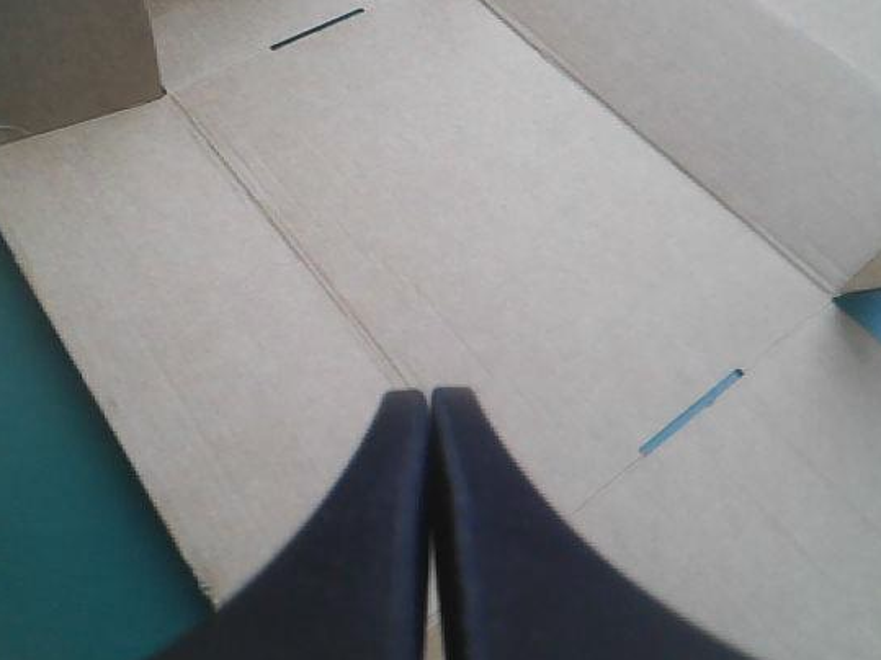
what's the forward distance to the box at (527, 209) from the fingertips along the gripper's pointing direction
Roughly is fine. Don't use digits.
Two hundred fifty-six millimetres.

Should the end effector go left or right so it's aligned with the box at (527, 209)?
Right.

